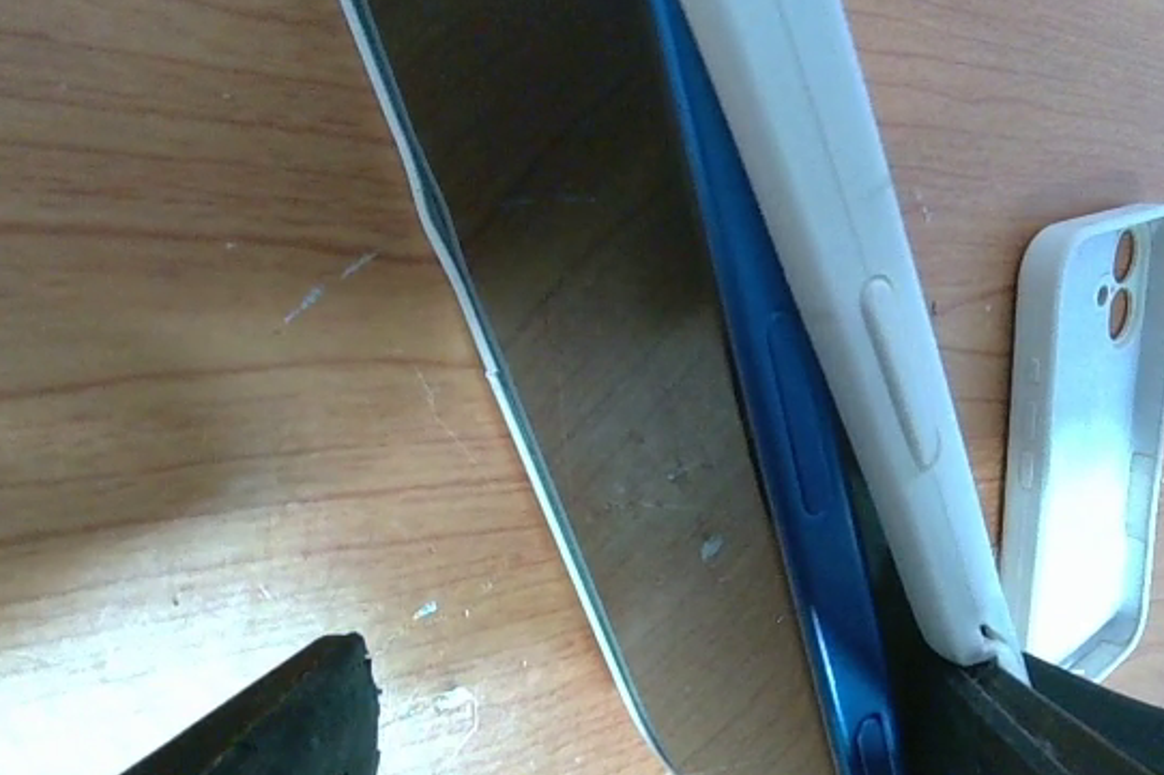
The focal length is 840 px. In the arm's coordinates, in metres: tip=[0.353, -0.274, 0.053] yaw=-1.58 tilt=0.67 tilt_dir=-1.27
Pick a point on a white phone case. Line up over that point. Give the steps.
White phone case: at (802, 185)
Going straight down, the gripper lands at: (451, 544)
Offset right in the picture ~ -0.006 m, ignoring height (the point only appears right of the landing spot because of the viewpoint)
Offset up in the picture ~ 0.056 m
Picture right, in the arm's axes = (cos(yaw), sin(yaw)) = (cos(-1.58), sin(-1.58)) = (-0.009, -1.000)
Picture up, in the arm's axes = (-sin(yaw), cos(yaw)) = (1.000, -0.009)
Move = offset right * picture right + offset up * picture up = -0.006 * (-0.009, -1.000) + 0.056 * (1.000, -0.009) = (0.056, 0.005) m
Target = tip + move = (0.353, -0.274) + (0.056, 0.005) = (0.409, -0.269) m
Distance to move = sqrt(0.056**2 + 0.005**2) = 0.056 m
Lined up before the move (within 0.02 m)? 0.056 >= 0.02, so no
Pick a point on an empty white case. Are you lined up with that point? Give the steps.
Empty white case: at (1102, 443)
Going straight down, the gripper lands at: (451, 544)
Offset right in the picture ~ 0.214 m
Offset up in the picture ~ -0.026 m, ignoring height (the point only appears above the landing spot because of the viewpoint)
Picture right, in the arm's axes = (cos(yaw), sin(yaw)) = (cos(-1.58), sin(-1.58)) = (-0.009, -1.000)
Picture up, in the arm's axes = (-sin(yaw), cos(yaw)) = (1.000, -0.009)
Move = offset right * picture right + offset up * picture up = 0.214 * (-0.009, -1.000) + (-0.026) * (1.000, -0.009) = (-0.028, -0.214) m
Target = tip + move = (0.353, -0.274) + (-0.028, -0.214) = (0.325, -0.488) m
Distance to move = sqrt((-0.028)**2 + (-0.214)**2) = 0.216 m
Lined up (within 0.02 m)? 0.216 >= 0.02, so no
